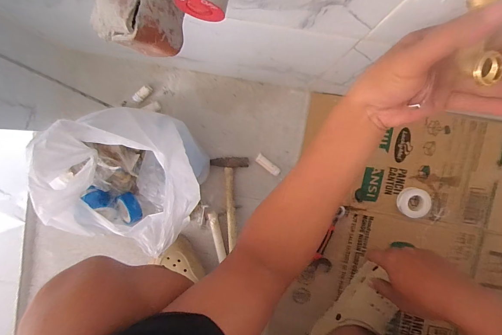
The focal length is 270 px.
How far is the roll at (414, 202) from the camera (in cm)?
62.1
